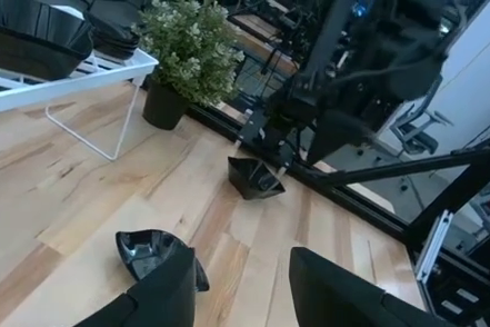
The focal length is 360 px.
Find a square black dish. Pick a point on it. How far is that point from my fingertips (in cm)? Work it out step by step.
Where the fingertips would meet: at (245, 266), depth ≈ 11.0 cm
Square black dish: at (256, 182), depth ≈ 59.8 cm
Forward = object depth - fingertip depth = 59.8 - 11.0 = 48.8 cm
Right of the fingertips ≈ 6.2 cm
Down from the fingertips ≈ -5.4 cm
Straight-line distance = sqrt(forward^2 + right^2 + down^2) = sqrt(48.8^2 + 6.2^2 + (-5.4)^2) = 49.5 cm
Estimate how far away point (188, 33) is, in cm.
53.1
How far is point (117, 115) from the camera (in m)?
0.62
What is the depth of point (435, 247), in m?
0.68
